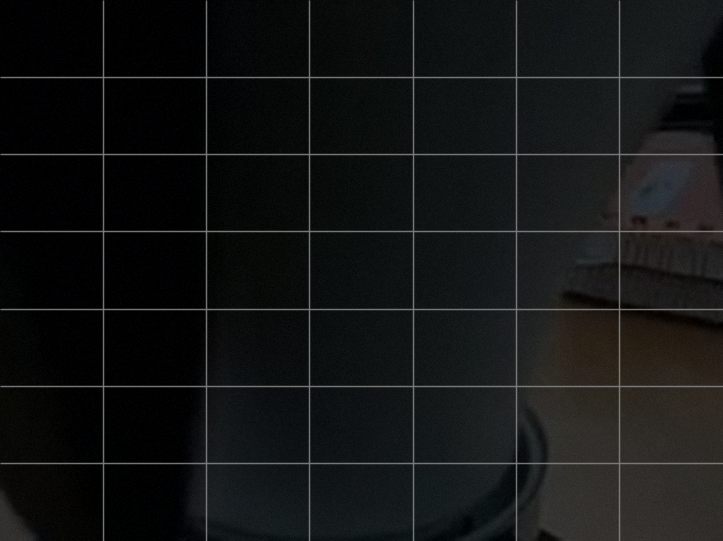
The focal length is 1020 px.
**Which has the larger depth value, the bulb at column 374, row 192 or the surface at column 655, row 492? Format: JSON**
{"result": "surface at column 655, row 492"}

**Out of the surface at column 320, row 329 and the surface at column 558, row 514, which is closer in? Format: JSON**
{"result": "surface at column 320, row 329"}

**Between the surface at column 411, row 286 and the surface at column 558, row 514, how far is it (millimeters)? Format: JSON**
{"result_mm": 164}

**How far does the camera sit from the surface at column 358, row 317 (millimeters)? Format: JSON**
{"result_mm": 63}

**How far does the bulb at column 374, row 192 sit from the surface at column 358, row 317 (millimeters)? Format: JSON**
{"result_mm": 9}

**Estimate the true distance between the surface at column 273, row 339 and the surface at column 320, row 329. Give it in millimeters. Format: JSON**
{"result_mm": 3}

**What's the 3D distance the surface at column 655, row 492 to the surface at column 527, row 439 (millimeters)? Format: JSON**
{"result_mm": 146}

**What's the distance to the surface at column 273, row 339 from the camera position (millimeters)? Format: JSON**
{"result_mm": 64}

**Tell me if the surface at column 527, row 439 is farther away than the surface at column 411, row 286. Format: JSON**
{"result": true}

